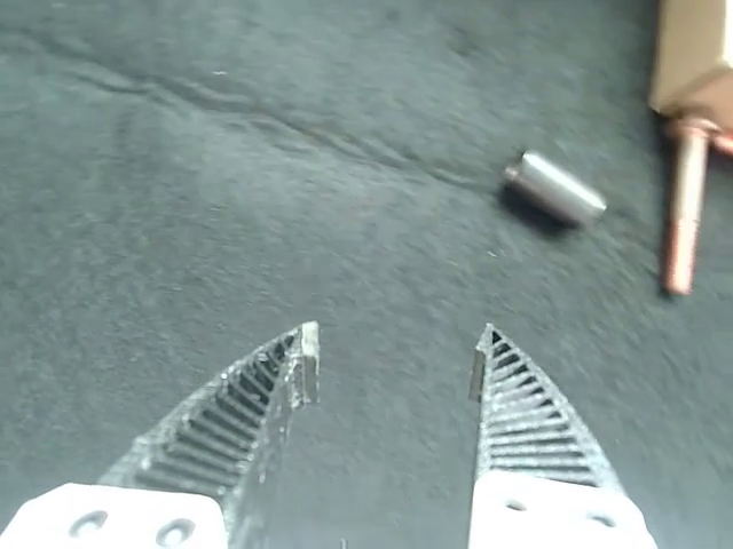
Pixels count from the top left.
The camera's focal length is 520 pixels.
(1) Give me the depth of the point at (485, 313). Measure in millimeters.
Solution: 195 millimeters.
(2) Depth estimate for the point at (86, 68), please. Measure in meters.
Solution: 0.183 meters.
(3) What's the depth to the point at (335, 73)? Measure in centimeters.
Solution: 19.7 centimeters.
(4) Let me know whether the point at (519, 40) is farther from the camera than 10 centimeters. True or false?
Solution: True.
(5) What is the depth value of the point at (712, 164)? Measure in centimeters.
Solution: 21.8 centimeters.
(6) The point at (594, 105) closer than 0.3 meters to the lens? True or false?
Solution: True.
